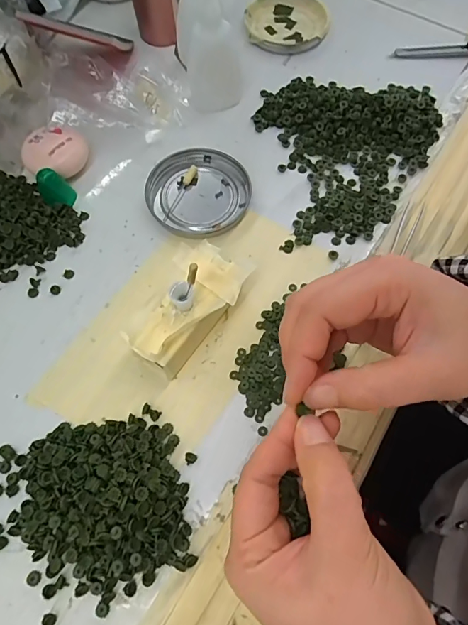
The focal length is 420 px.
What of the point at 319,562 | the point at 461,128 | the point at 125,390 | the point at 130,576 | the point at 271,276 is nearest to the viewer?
the point at 319,562

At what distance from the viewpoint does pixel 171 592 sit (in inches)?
8.97

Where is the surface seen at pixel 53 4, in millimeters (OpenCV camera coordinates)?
(-158, -270, 369)

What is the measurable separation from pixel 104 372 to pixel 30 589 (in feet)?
0.398

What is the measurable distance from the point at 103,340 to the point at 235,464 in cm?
11.9

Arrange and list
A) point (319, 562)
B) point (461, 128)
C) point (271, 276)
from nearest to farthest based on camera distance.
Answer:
1. point (319, 562)
2. point (271, 276)
3. point (461, 128)

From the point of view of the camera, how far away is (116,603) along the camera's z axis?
0.749 feet

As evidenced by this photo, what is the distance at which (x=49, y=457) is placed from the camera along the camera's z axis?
25.0 centimetres

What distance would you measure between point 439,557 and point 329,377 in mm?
226

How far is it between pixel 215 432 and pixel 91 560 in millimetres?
94

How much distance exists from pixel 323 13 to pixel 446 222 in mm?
252

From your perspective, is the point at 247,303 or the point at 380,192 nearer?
the point at 247,303

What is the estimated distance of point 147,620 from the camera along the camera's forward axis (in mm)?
224

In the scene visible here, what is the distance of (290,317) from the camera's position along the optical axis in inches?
8.14

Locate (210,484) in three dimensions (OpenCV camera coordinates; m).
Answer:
(-0.014, 0.102, 0.251)

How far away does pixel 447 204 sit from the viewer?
315 millimetres

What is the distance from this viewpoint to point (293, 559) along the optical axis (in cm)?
17.4

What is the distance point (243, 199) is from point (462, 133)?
0.643ft

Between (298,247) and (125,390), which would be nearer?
(125,390)

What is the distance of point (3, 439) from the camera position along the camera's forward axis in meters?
0.261

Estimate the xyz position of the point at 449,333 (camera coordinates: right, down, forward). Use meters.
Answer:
(0.097, 0.009, 0.186)

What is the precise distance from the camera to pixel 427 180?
327mm
